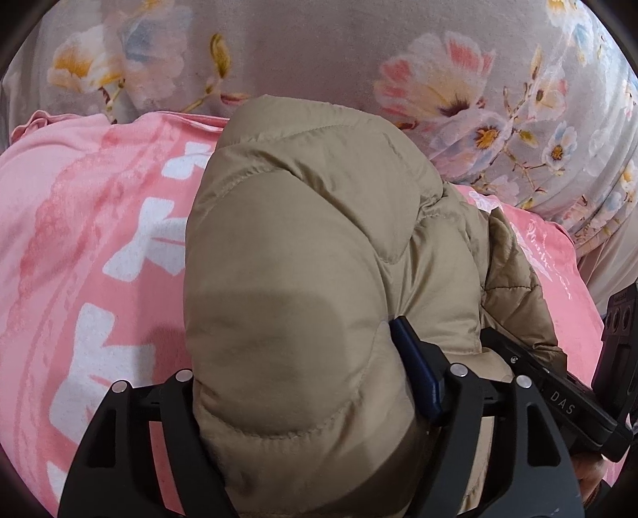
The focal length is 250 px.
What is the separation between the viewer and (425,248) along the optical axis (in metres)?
0.129

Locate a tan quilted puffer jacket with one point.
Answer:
[311,255]

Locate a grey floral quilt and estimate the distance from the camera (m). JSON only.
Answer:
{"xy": [319, 52], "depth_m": 0.233}

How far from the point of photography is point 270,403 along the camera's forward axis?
2.25 inches

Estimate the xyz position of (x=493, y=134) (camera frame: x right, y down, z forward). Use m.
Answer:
(0.341, -0.245, 0.342)

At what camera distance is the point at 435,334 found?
117 millimetres

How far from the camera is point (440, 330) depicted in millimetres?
119

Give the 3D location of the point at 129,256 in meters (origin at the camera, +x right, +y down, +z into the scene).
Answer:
(-0.183, -0.003, 0.187)

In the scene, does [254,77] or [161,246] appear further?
[254,77]

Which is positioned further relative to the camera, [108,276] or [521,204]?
[521,204]

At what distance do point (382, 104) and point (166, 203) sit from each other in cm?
32.2

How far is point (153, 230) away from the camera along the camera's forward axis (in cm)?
21.2

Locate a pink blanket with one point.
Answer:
(80,247)

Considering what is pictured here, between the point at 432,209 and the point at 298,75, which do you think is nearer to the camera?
the point at 432,209

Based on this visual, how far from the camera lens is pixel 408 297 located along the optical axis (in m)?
0.118

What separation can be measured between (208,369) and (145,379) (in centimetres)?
11.9

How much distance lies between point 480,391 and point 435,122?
399mm

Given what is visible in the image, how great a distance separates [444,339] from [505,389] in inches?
2.23

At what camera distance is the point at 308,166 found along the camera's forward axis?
8.8 cm

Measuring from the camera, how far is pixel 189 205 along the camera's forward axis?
243 mm
